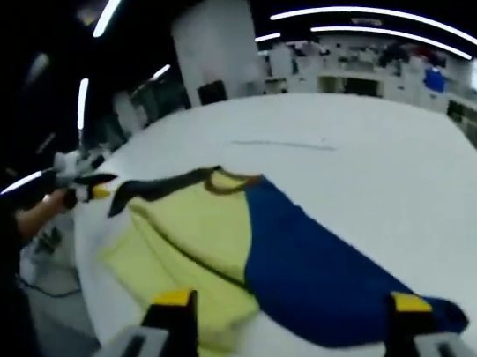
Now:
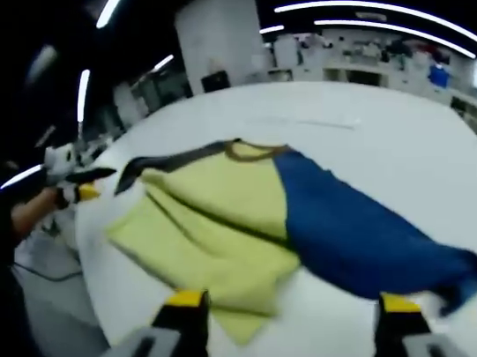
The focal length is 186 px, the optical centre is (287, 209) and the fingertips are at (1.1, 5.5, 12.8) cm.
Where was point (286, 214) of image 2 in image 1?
[248, 257]
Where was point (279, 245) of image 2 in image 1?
[241, 288]
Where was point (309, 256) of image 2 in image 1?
[267, 302]
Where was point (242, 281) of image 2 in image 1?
[208, 320]
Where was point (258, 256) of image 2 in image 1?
[222, 297]
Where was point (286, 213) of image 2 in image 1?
[248, 256]
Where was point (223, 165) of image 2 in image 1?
[201, 197]
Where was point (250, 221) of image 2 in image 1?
[216, 262]
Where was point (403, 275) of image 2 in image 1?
[359, 327]
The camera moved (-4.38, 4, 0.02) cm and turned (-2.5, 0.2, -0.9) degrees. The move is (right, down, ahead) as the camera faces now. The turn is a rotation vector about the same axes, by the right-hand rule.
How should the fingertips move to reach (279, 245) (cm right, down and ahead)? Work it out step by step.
Match in image 1: (241, 288)
Lens distortion: too large to triangulate
Estimated depth ≈ 19.0 cm
Right of the camera = (x − centre x) × depth / focal length = (279 − 287) × 19.0 / 186 = -0.8 cm
Down from the camera = (y − centre y) × depth / focal length = (245 − 209) × 19.0 / 186 = 3.7 cm
Offset = (right, down, depth) − fingertips = (-0.8, 3.7, 19.0) − (1.1, 5.5, 12.8) = (-1.9, -1.8, 6.2) cm
Is that point where the fingertips would close? no
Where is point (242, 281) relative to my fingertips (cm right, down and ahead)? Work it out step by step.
Match in image 1: (208, 320)
Lens distortion: too large to triangulate
Estimated depth ≈ 16.4 cm
Right of the camera ≈ -4.3 cm
Down from the camera ≈ 6.9 cm
Offset = (right, down, depth) − fingertips = (-4.3, 6.9, 16.4) − (1.1, 5.5, 12.8) = (-5.4, 1.4, 3.6) cm
Is that point where the fingertips would close? no
